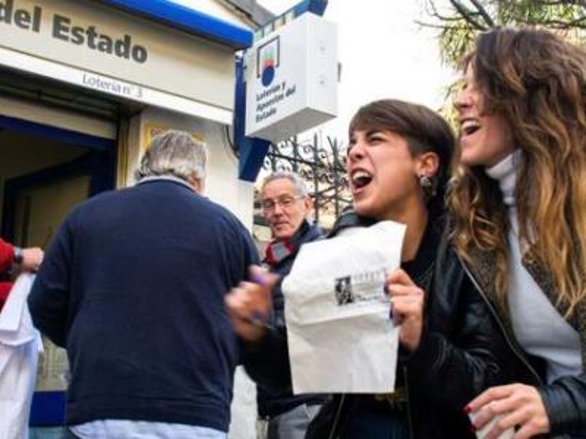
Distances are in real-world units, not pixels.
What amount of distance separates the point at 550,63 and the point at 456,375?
712 millimetres

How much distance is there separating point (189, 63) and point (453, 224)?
3.83 metres

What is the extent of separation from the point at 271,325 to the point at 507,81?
0.77 metres

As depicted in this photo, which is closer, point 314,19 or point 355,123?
point 355,123

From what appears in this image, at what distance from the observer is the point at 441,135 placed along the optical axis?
2.18 meters

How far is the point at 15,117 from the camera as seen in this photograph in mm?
5073

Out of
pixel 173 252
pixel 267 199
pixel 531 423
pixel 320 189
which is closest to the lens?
pixel 531 423

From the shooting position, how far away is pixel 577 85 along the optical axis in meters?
1.67

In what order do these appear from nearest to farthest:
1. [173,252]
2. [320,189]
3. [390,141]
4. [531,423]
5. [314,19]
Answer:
[531,423], [390,141], [173,252], [314,19], [320,189]

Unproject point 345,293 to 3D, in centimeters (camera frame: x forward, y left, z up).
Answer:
(149, -10, -14)

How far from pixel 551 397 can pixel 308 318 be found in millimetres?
474

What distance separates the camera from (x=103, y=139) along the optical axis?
5.51m

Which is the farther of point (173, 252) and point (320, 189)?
point (320, 189)

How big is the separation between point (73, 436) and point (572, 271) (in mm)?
1865

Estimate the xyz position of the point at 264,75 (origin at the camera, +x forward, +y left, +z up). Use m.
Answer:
(5.63, 0.21, 1.05)

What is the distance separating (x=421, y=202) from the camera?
7.02 ft

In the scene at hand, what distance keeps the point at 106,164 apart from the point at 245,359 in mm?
4009

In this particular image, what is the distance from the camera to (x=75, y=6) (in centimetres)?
495

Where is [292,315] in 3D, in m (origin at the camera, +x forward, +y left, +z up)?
(1.55, 0.00, -0.19)

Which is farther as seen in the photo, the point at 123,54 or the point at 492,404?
the point at 123,54

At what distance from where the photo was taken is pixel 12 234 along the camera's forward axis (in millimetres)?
6384

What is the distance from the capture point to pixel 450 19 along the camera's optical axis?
760 centimetres

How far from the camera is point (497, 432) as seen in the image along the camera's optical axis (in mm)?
1381
